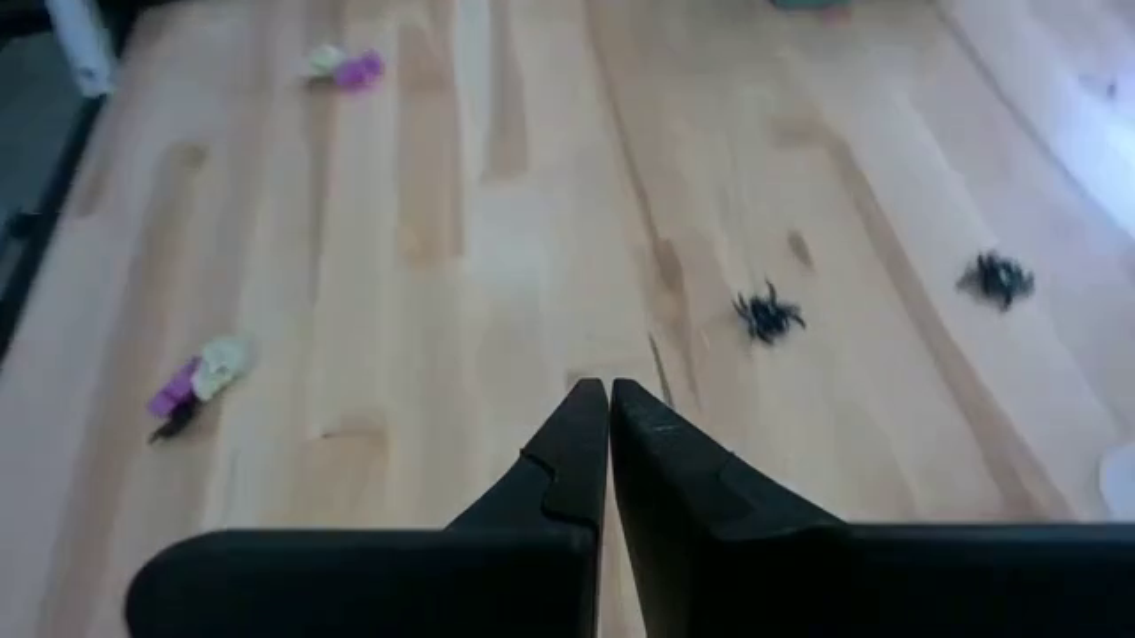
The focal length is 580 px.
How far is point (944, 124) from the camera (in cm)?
31.3
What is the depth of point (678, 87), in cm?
35.6
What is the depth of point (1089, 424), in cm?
23.0
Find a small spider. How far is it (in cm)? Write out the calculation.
Pixel: (770, 316)
Opposite edges: (746, 323), (787, 303)
Size in the image = sqrt((787 - 746)**2 + (323 - 303)**2) = 46 px
True size ~ 2.3 cm
Distance = focal length * true size / size in the image = 580 * 2.3 / 46 = 29.0 cm
